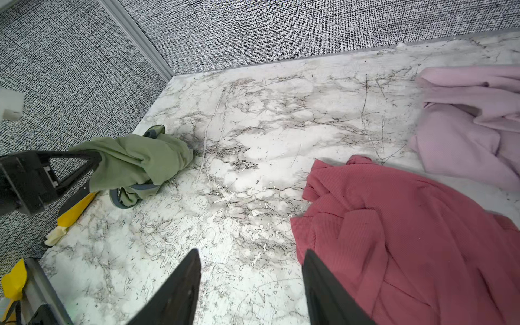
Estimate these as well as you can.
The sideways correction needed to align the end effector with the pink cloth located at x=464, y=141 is 0.26 m to the right.
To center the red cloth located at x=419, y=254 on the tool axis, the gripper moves 0.18 m to the right and 0.08 m down.
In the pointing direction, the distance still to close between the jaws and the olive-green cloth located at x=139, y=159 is 0.25 m.
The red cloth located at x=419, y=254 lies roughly 0.20 m from the fingertips.
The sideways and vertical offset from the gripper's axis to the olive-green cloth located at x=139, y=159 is 0.21 m to the left and 0.08 m down.
